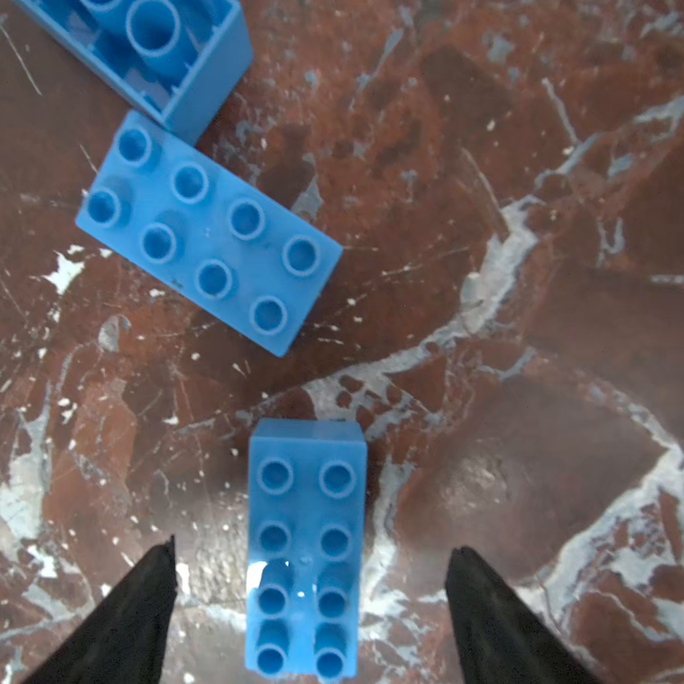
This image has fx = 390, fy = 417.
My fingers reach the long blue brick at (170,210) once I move 0.03 m to the left, 0.07 m up and 0.04 m forward.
